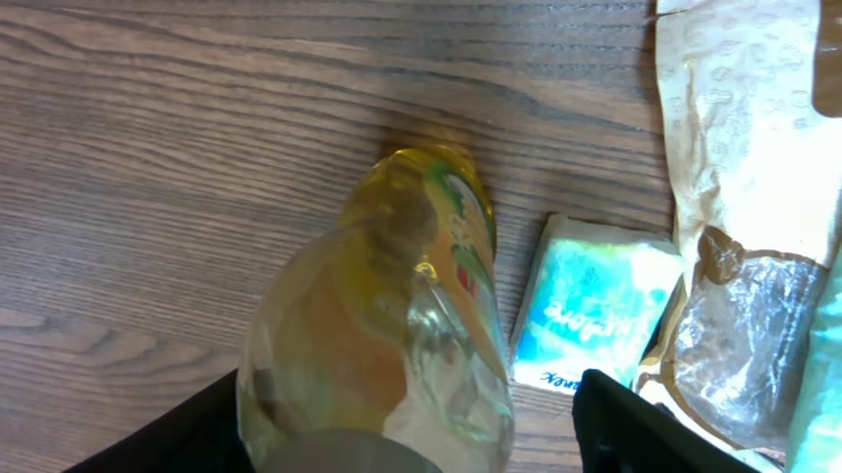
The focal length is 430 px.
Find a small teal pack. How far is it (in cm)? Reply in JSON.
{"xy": [607, 268], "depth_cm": 16.0}
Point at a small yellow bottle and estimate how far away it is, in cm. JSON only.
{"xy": [372, 372], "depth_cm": 7.0}
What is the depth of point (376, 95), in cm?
17.6
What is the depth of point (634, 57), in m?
0.159
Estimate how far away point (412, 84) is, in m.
0.172
